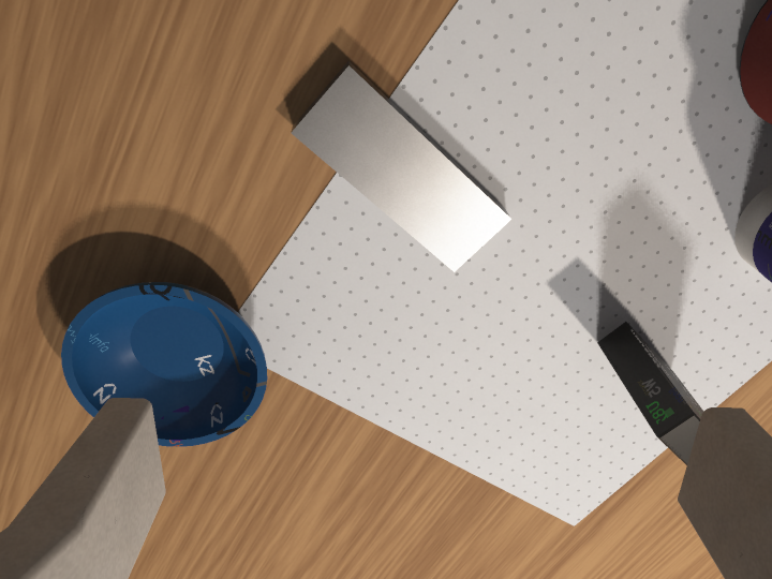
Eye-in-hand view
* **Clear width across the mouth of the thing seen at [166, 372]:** 82 mm
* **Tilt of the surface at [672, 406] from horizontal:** 90 degrees
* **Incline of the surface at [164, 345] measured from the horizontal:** 0 degrees
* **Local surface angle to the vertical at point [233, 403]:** 36 degrees
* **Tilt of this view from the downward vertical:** 30 degrees
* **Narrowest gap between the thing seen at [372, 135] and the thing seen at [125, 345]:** 75 mm
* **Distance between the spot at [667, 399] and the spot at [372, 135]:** 167 mm
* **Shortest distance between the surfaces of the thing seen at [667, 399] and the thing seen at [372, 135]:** 90 mm
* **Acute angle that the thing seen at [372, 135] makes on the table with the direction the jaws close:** 42 degrees
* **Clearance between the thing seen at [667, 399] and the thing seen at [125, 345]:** 165 mm
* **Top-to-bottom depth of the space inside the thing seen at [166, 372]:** 22 mm
